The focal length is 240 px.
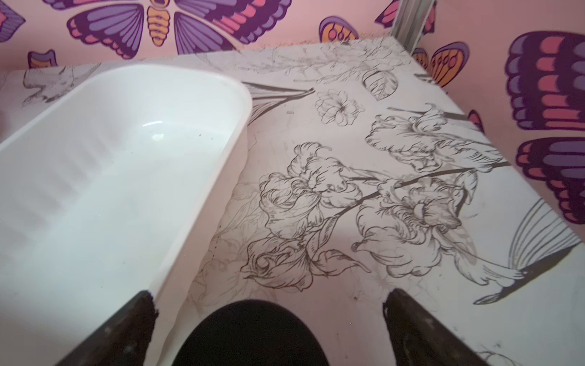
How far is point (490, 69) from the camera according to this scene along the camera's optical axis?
0.298 meters

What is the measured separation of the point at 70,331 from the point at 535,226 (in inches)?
13.76

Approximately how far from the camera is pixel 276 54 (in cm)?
36.6

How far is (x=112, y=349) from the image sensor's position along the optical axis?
7.0cm

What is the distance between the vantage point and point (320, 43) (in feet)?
1.278

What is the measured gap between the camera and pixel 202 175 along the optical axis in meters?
0.226

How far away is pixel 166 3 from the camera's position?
0.326 m

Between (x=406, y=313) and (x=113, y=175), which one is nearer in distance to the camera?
(x=406, y=313)

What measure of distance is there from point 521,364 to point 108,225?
299 millimetres

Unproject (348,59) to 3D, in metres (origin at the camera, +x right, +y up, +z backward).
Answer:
(0.083, 0.176, -0.364)

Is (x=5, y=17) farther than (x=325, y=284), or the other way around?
(x=5, y=17)

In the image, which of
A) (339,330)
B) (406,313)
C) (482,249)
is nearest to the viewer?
(406,313)

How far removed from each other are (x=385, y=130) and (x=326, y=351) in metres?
0.211

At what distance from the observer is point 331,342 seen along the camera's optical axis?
16.0 cm

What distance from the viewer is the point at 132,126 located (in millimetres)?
248

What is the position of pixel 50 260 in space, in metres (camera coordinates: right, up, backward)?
(-0.187, -0.055, -0.171)

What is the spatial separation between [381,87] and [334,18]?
162 mm

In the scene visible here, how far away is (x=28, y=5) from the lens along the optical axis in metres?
0.290

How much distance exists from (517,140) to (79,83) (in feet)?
1.807

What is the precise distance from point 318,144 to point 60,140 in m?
0.237

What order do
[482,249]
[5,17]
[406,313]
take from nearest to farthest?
[406,313] → [482,249] → [5,17]

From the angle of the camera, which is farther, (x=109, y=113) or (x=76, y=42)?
(x=76, y=42)

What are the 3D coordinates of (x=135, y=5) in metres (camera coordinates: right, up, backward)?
(-0.233, 0.244, -0.319)
